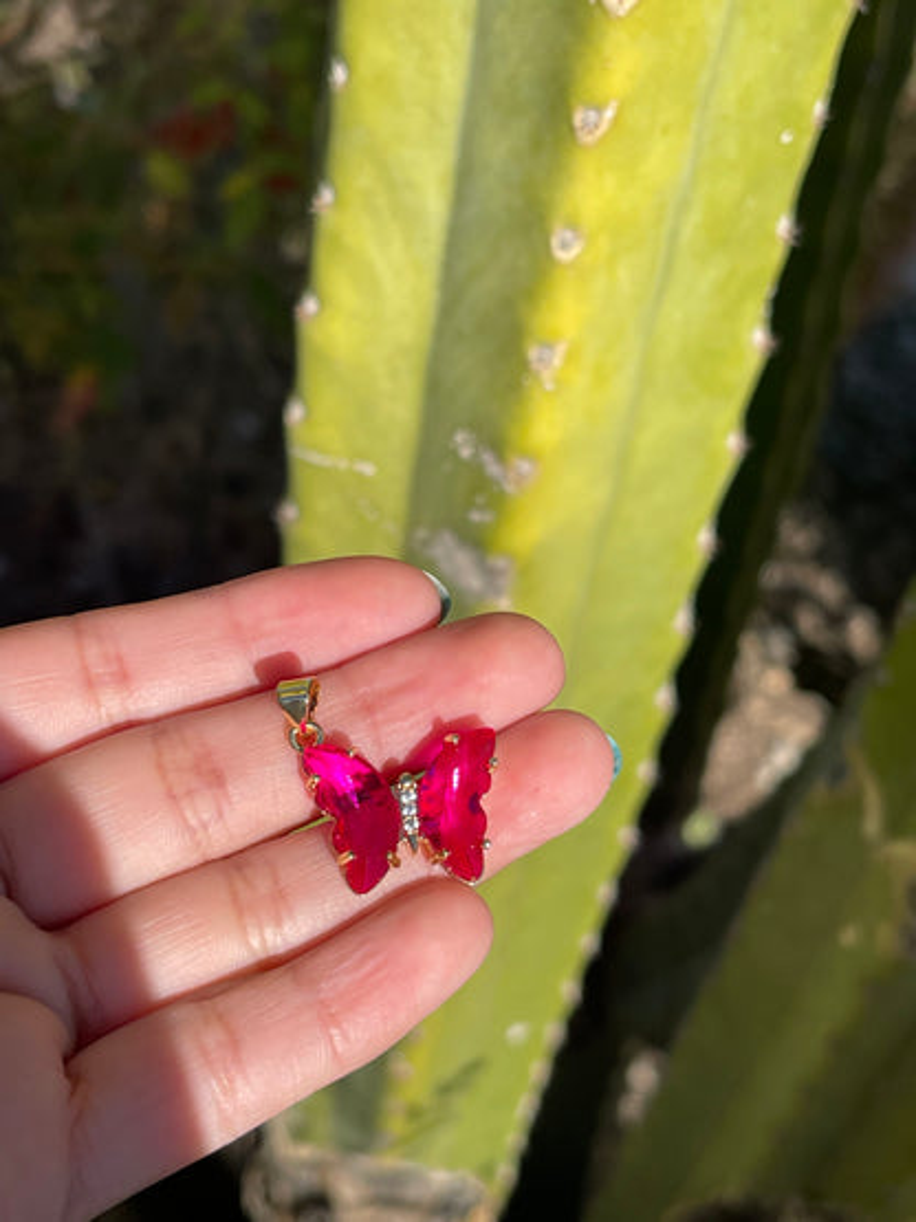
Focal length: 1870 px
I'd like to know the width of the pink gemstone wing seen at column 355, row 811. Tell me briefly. About 0.7 centimeters, judging by the image.
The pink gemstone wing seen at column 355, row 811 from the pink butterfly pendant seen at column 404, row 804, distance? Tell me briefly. ~0.7 centimeters
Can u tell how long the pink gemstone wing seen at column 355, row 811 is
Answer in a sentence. I'd put the pink gemstone wing seen at column 355, row 811 at 1.7 centimeters.
